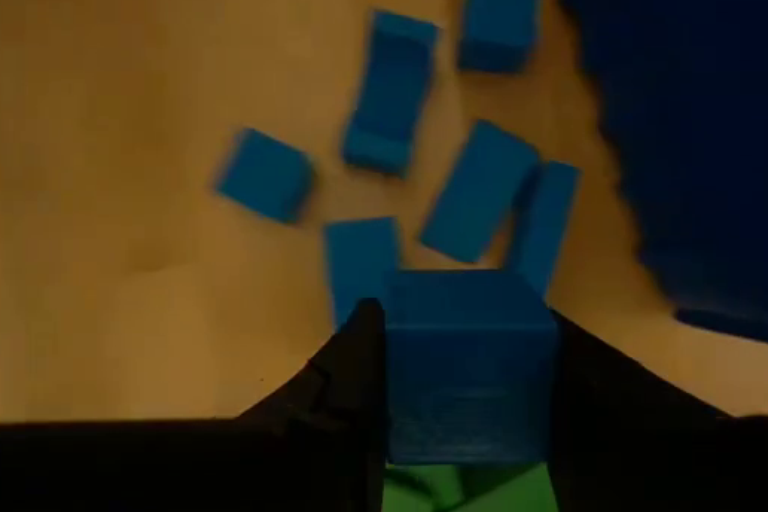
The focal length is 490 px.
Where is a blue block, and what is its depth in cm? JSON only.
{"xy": [471, 323], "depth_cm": 8.4}
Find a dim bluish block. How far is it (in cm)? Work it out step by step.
Location: (265, 182)
Opposite edges: (252, 209), (283, 143)
Span in pixels = √((283 - 252)² + (209 - 143)²) = 73 px
Actual span ≈ 2.9 cm
Depth = focal length × actual span / span in pixels = 490 × 2.9 / 73 = 19.5 cm
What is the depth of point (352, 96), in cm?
22.4
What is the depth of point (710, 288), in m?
0.18
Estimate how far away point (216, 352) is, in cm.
21.7
